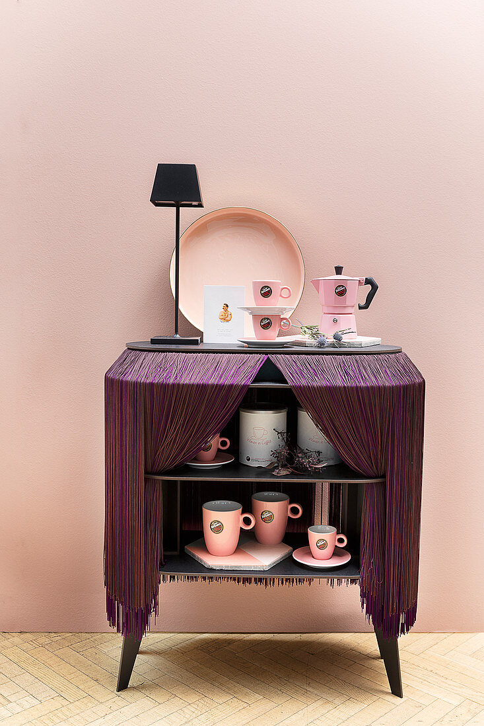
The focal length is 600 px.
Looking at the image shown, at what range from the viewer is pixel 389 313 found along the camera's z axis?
6.43 ft

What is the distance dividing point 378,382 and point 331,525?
0.59 meters

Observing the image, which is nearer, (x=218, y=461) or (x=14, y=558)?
(x=218, y=461)

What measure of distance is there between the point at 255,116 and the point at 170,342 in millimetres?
806

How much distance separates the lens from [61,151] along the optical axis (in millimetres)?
1901

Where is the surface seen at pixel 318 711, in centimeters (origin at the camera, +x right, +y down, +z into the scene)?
(21, 94, 162)

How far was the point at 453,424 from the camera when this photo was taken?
6.54 feet

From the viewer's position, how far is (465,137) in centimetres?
192

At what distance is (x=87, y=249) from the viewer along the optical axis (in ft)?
6.32

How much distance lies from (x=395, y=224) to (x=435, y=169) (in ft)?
0.70

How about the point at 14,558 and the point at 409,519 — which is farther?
the point at 14,558

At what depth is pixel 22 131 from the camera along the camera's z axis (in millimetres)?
1895

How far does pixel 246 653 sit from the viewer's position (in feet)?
6.26

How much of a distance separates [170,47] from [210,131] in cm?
28

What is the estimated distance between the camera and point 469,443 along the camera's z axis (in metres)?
2.00

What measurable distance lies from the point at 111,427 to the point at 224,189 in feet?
2.78

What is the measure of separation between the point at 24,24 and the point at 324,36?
3.07 feet

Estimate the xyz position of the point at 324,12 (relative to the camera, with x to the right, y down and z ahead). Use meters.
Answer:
(0.26, -1.09, 1.88)

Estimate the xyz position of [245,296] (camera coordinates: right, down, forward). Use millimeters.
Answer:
(10, -196, 1778)

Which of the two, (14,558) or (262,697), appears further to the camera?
(14,558)

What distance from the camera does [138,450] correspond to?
154 cm
